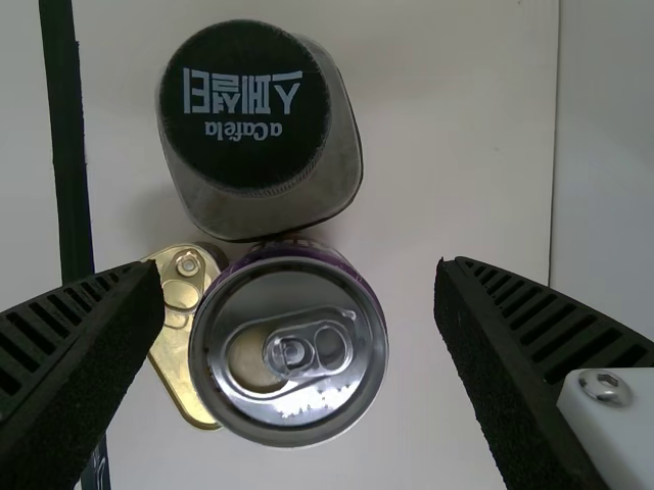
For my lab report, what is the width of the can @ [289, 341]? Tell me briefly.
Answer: The can @ [289, 341] measures 5.6 centimetres across.
